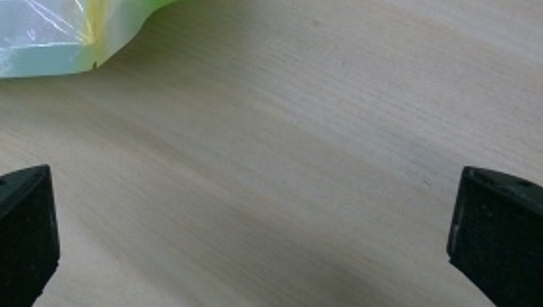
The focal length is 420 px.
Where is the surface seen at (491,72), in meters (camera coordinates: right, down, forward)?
(0.072, -0.027, 0.150)

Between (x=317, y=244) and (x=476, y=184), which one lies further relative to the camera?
(x=317, y=244)

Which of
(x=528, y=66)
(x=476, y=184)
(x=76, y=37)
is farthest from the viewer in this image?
(x=528, y=66)

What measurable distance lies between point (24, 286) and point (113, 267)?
64mm

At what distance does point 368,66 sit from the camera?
151mm

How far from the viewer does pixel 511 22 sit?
0.506 feet

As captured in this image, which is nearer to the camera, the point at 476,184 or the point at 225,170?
the point at 476,184

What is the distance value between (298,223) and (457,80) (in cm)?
7.2

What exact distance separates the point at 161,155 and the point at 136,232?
0.092ft

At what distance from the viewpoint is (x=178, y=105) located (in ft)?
0.487

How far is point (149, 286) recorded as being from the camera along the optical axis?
0.135 meters

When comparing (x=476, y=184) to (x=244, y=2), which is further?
(x=244, y=2)

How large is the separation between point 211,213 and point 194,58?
0.186ft

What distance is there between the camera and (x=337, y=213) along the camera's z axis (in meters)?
0.141

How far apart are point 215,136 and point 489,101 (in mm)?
92

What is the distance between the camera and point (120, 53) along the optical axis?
15.2 cm

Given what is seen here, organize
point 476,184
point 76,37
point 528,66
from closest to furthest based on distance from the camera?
point 476,184
point 76,37
point 528,66

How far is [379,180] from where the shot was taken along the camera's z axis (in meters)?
0.143

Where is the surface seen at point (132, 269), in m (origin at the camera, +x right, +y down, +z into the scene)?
(-0.047, 0.039, 0.136)

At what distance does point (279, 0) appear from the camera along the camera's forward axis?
15.6 cm

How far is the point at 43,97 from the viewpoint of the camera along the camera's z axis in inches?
5.87

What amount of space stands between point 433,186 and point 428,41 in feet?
0.165

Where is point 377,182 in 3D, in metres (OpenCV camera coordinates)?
(0.034, 0.009, 0.143)
